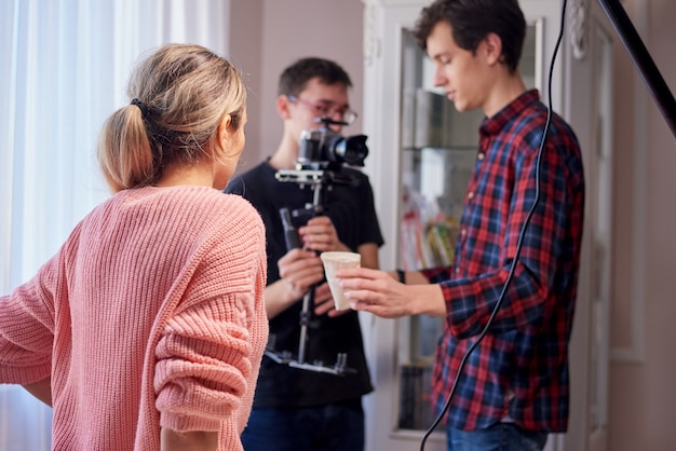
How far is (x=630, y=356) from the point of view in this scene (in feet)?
9.53

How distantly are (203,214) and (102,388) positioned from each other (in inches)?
10.8

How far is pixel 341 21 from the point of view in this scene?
119 inches

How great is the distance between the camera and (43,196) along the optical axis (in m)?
1.77

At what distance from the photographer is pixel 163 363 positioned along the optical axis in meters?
1.00

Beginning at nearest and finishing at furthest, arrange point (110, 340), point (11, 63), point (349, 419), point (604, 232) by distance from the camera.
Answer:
point (110, 340), point (11, 63), point (349, 419), point (604, 232)

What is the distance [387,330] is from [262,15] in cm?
140

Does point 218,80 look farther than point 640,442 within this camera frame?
No

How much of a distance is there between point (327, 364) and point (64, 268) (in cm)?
92

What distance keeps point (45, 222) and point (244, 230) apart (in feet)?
2.86

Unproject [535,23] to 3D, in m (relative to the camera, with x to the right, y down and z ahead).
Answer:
(0.56, -0.57, 2.30)

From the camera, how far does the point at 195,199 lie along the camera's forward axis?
1.06 metres

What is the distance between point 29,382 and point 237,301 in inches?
18.9

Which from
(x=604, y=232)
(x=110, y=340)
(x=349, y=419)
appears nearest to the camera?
(x=110, y=340)

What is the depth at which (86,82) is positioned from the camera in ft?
6.15

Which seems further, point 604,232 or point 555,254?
point 604,232

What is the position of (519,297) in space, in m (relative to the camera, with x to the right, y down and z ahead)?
(0.37, 0.15, 1.66)

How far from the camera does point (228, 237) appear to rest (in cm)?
104

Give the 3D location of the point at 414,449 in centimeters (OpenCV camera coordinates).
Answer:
(22, 65, 235)

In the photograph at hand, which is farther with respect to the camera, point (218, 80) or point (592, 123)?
point (592, 123)

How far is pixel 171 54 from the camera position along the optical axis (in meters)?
1.15

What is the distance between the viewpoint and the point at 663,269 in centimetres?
290

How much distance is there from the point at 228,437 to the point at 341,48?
7.01ft
